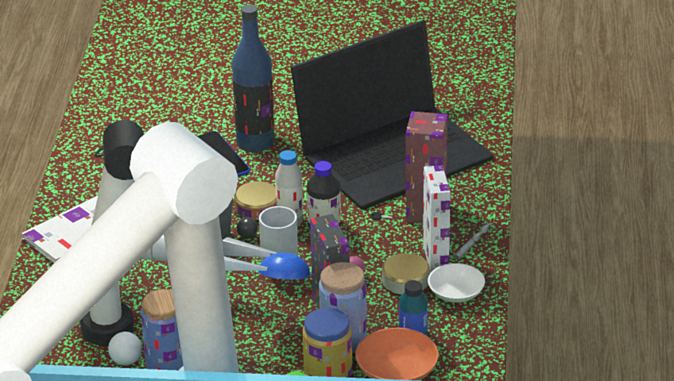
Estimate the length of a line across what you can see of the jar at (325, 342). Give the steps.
True span ~ 8.0 cm
Opposite edges: (303, 342), (351, 342)
Span in the image = 351 - 303 = 48 px
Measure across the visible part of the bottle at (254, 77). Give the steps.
True span ~ 7.4 cm
Opposite edges: (233, 79), (272, 77)
Span in the image = sqrt((272 - 233)**2 + (79 - 77)**2) = 39 px
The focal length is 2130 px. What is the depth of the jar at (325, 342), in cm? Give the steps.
Depth = focal length * true span / span in the image = 2130 * 8.0 / 48 = 355.0 cm
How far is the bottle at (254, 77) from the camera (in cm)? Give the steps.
Depth = focal length * true span / span in the image = 2130 * 7.4 / 39 = 404.2 cm
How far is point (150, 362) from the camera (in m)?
3.576
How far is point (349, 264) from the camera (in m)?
3.595
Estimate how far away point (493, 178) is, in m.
4.045
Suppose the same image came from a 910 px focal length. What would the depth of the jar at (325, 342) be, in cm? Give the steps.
Depth = focal length * true span / span in the image = 910 * 8.0 / 48 = 151.7 cm
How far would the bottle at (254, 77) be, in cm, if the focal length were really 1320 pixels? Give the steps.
Depth = focal length * true span / span in the image = 1320 * 7.4 / 39 = 250.5 cm
